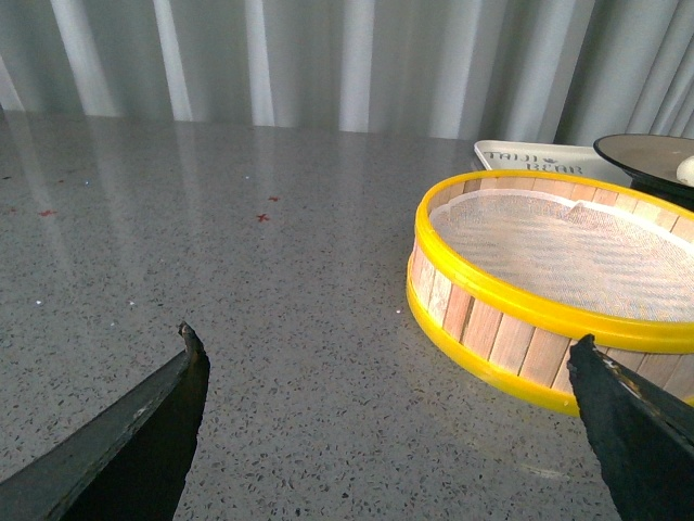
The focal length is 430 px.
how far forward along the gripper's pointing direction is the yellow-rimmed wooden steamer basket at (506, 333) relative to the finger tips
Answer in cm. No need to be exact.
11 cm from the fingertips.
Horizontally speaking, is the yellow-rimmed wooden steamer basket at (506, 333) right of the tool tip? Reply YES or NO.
YES.
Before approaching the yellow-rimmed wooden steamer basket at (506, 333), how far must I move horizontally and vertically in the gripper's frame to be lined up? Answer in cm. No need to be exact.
It's 8 cm right and 8 cm down in the gripper's frame.
